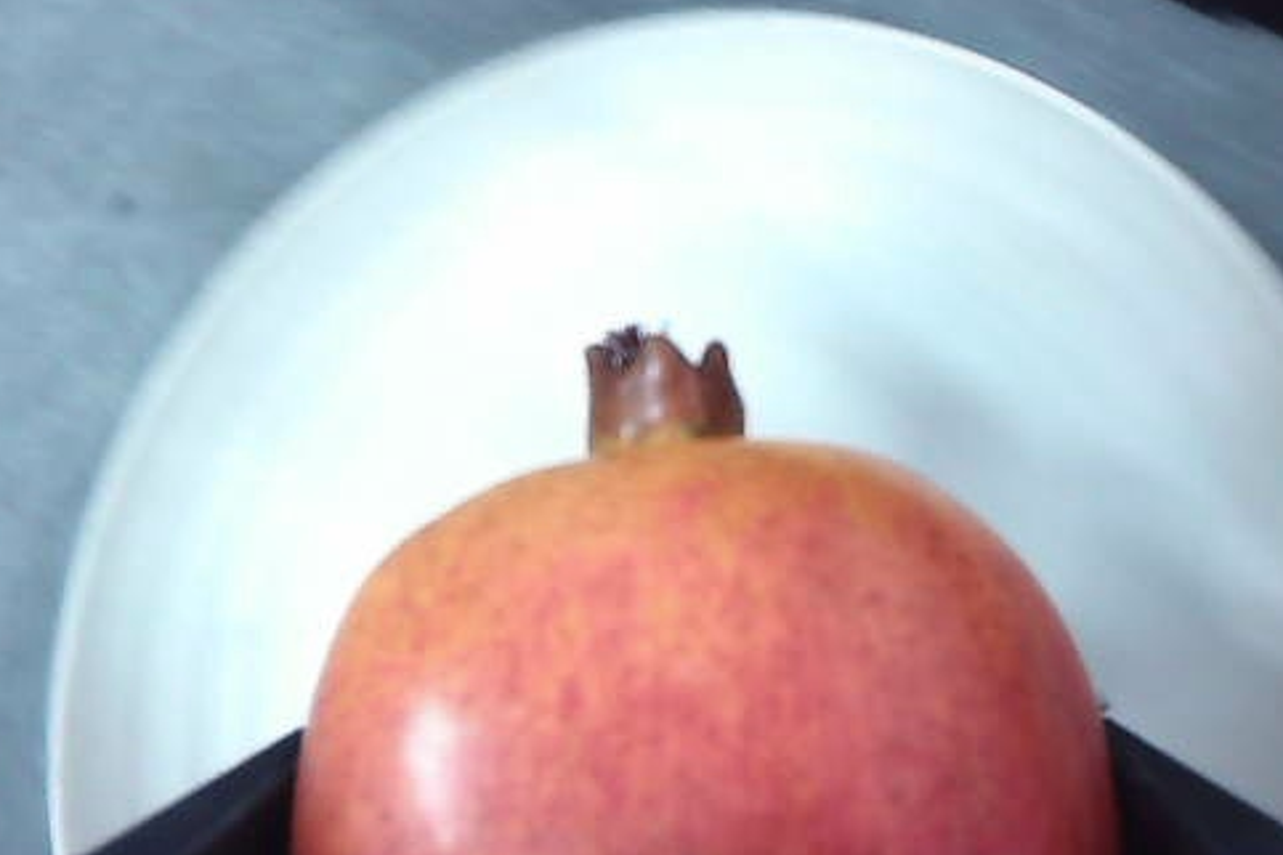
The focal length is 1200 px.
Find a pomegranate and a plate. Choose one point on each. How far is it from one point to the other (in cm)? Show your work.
Pomegranate: at (707, 811), depth ~ 8.1 cm
Plate: at (954, 280), depth ~ 19.4 cm
Offset in the image plane ~ 6.8 cm
Depth offset = 19.4 - 8.1 = 11.3 cm
Straight-line distance = sqrt(offset in the image plane**2 + depth offset**2) = sqrt(6.8**2 + 11.3**2) = 13.2 cm
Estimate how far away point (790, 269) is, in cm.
20.7
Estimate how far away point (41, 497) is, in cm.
24.2
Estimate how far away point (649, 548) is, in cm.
9.3
